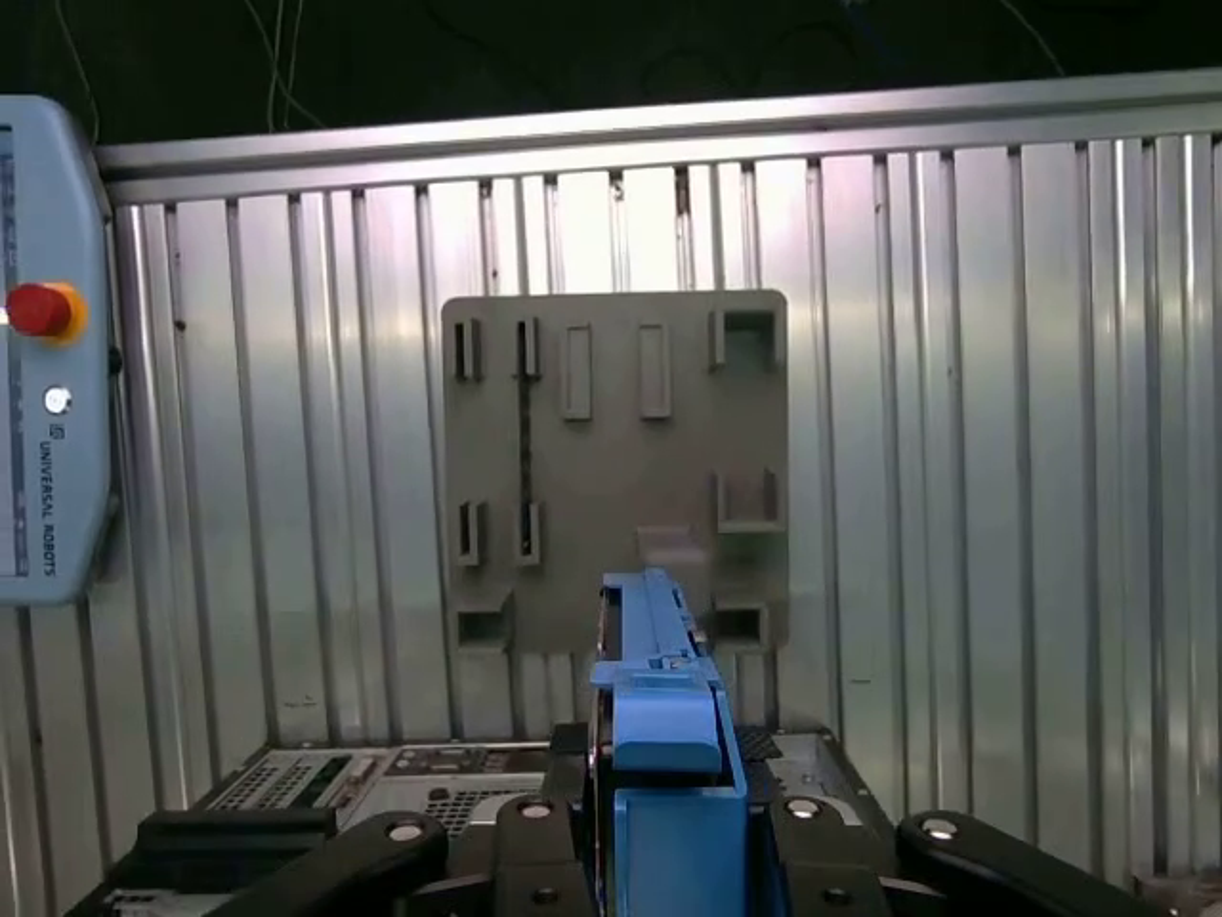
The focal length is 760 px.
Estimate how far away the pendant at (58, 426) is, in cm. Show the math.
Physical span ≈ 29.0 cm
Endpoints: (58, 104), (58, 604)
Apparent span = 604 - 104 = 500 px
Distance from the camera = focal length · physical span / apparent span = 760 · 29.0 / 500 = 44.1 cm
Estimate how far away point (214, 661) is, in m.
0.483
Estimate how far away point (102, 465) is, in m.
0.439
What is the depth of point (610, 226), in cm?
46.0
